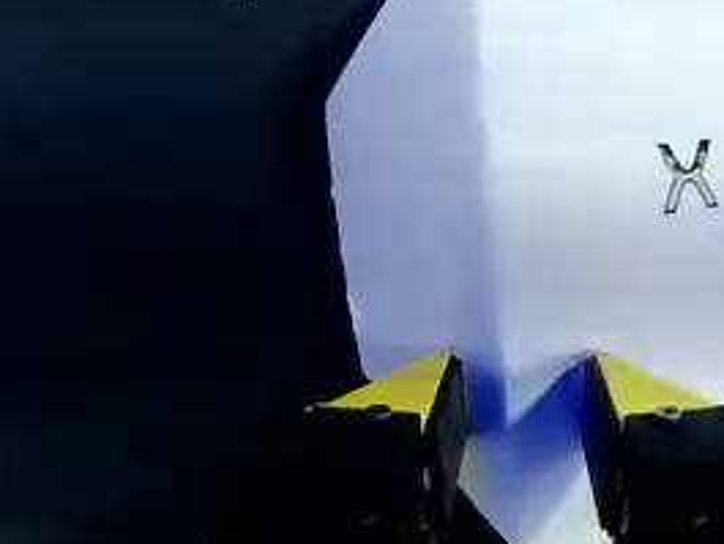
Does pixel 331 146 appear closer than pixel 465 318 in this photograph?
No

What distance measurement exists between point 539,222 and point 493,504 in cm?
6.0

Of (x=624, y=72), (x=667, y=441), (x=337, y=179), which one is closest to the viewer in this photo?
(x=667, y=441)

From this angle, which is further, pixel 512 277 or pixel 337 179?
pixel 337 179

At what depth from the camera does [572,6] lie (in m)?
0.095

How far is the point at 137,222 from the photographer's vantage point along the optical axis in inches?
5.36

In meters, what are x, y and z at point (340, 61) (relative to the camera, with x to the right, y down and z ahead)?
(-0.007, -0.051, 0.136)

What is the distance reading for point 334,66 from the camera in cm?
13.6

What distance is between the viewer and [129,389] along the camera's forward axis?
0.456ft

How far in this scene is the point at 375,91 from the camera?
11.4 centimetres

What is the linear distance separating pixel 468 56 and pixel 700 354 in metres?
0.077

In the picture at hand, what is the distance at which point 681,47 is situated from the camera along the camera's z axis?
97mm

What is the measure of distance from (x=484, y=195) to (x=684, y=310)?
48 millimetres

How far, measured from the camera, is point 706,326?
0.342 feet

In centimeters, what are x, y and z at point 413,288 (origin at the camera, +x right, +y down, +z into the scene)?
(1.0, 0.3, 11.5)

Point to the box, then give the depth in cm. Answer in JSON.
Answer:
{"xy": [662, 105], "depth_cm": 9.8}

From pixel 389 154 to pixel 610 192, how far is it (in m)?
0.044

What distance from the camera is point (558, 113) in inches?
3.80
